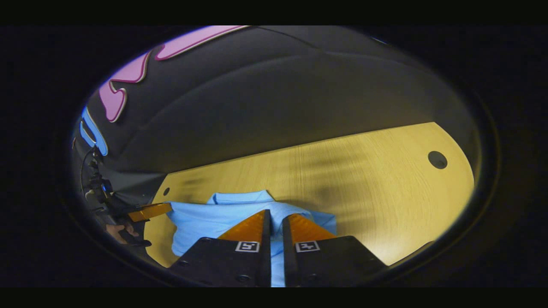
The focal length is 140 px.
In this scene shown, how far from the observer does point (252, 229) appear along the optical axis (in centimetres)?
9.5

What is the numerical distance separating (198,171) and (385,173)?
0.54m

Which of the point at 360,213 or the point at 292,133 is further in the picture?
the point at 292,133

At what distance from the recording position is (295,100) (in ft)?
0.67

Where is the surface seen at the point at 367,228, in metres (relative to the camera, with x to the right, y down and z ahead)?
(0.134, 0.116, 0.138)

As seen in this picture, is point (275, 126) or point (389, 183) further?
point (275, 126)

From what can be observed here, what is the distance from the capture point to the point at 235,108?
0.713ft

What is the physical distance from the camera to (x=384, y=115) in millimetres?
212

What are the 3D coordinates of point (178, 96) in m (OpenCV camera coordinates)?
(-0.168, -0.121, 0.172)

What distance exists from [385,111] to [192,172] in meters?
0.63

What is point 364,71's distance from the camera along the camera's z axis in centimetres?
13.4

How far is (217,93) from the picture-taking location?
18.3 cm

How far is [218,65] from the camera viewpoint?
0.448 feet

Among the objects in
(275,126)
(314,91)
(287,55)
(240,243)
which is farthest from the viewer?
(275,126)

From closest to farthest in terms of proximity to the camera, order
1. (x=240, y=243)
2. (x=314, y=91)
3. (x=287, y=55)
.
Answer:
(x=240, y=243)
(x=287, y=55)
(x=314, y=91)

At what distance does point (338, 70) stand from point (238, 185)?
33.2cm

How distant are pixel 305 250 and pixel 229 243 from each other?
46mm

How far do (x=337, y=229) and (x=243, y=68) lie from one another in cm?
29.4

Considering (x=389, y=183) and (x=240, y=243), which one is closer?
(x=240, y=243)

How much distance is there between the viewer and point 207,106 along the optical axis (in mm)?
205

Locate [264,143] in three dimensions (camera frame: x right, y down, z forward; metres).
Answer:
(-0.024, -0.037, 0.323)

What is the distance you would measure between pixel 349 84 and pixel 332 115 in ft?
0.26

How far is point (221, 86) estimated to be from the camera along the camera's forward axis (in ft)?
0.56
